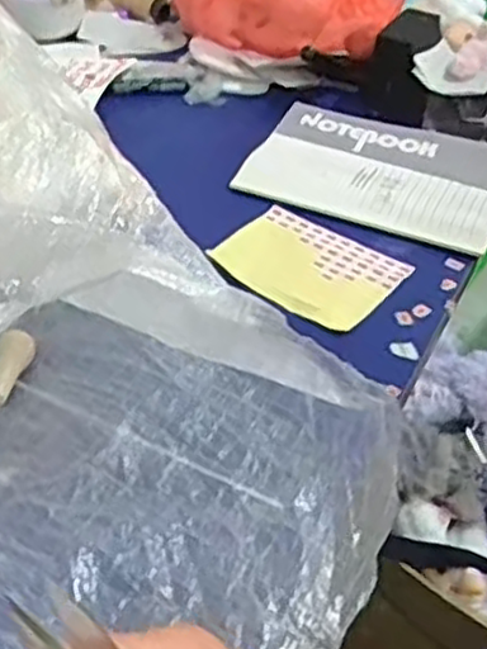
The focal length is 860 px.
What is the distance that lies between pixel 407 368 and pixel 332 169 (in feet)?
0.721

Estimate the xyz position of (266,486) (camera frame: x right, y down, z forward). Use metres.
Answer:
(0.012, 0.083, 0.458)

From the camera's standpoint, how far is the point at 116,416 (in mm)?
475

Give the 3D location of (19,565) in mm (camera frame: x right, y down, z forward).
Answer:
(-104, 111, 404)

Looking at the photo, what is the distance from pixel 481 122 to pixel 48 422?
0.466 metres

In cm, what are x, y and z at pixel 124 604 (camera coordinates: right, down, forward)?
(-5.4, 12.5, 39.8)

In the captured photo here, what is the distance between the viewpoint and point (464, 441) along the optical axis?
2.787ft

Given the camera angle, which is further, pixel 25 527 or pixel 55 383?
pixel 55 383

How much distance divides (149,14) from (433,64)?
1.078 feet

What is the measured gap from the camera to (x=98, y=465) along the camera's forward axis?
1.477 feet

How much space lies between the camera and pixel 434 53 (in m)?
0.785

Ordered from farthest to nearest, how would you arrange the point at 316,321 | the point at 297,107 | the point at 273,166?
the point at 297,107 → the point at 273,166 → the point at 316,321

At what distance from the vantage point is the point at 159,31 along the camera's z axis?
90.9 centimetres

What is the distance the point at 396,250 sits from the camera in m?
0.636

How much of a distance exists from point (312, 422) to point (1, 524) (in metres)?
0.174

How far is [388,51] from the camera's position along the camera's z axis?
2.543 ft

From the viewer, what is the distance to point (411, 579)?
77.8 centimetres

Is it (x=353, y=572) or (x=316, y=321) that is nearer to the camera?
(x=353, y=572)

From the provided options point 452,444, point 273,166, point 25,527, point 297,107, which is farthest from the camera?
point 452,444

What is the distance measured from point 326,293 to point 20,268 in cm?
24.9

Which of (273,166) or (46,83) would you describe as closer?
(46,83)

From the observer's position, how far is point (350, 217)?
66.4 centimetres

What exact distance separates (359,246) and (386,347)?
106 millimetres
